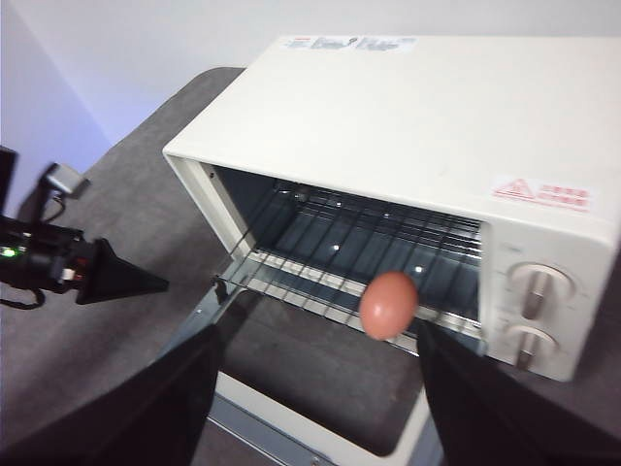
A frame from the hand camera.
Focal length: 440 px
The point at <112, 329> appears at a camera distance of 54.6 cm.
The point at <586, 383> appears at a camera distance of 37.0 cm.
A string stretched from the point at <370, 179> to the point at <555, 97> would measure 14.2 cm.
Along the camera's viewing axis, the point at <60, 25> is 108.5 cm out.
